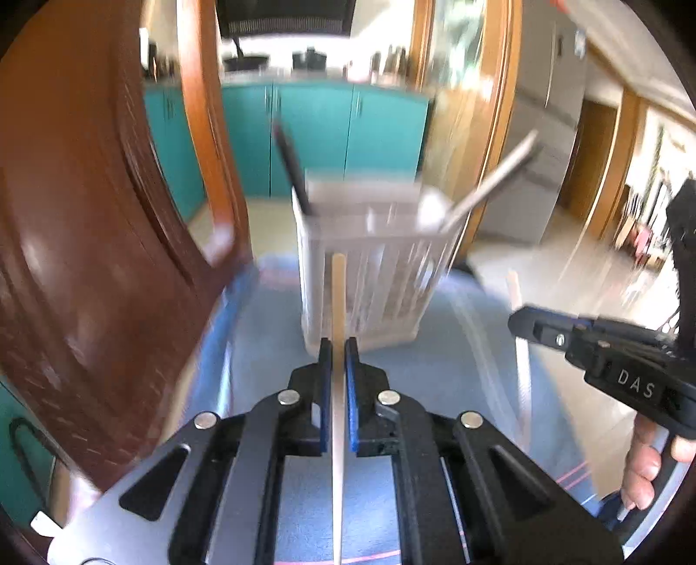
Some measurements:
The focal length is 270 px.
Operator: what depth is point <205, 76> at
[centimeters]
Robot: About 17.8cm from the camera.
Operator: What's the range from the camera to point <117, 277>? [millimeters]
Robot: Estimated at 120mm.
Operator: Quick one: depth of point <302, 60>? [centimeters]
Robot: I'd estimate 116.8cm.
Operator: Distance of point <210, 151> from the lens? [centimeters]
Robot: Estimated at 23.0cm.
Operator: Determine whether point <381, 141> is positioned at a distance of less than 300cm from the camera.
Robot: Yes
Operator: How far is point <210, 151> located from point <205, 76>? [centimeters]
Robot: ~8.3cm
